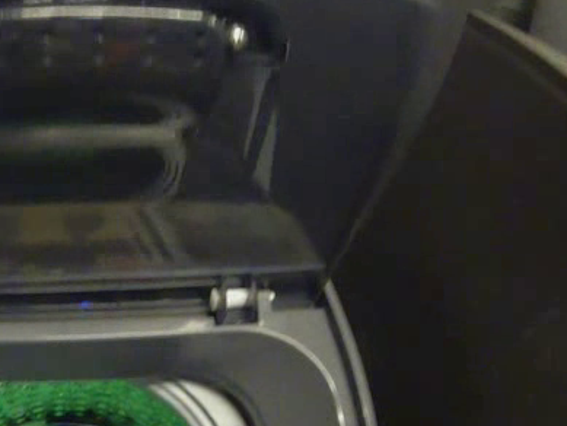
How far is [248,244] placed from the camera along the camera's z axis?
0.949ft

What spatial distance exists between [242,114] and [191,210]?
0.225 ft

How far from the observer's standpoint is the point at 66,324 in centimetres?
26.3

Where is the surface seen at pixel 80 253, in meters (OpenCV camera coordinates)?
(-0.112, 0.025, 0.247)

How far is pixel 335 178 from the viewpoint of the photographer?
276 mm

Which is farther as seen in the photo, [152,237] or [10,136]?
[152,237]

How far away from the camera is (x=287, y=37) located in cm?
20.5

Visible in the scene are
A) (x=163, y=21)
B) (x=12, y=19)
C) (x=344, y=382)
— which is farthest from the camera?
(x=344, y=382)

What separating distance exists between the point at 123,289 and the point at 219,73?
0.16 metres

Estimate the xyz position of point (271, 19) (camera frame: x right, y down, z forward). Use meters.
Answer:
(0.004, -0.095, 0.197)

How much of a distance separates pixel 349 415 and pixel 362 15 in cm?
25.7

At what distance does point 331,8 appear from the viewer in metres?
0.20

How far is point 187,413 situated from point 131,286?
132 millimetres

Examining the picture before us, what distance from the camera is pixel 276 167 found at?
255mm

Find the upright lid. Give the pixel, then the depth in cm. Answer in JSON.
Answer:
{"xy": [53, 140], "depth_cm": 19.3}

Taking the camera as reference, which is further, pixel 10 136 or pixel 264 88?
pixel 264 88

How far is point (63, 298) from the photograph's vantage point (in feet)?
0.87

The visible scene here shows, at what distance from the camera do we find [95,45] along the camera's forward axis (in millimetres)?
172
